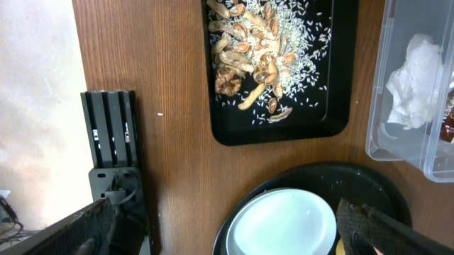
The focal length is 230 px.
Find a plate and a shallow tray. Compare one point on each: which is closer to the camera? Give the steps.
Plate: pixel (284, 223), depth ≈ 39.0 cm
Shallow tray: pixel (220, 106), depth ≈ 32.4 cm
Compare the depths: 32.4 < 39.0
Closer: shallow tray
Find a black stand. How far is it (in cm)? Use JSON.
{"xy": [113, 134], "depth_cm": 30.4}
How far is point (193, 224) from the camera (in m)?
0.375
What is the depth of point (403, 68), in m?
0.320
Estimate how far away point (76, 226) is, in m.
0.072
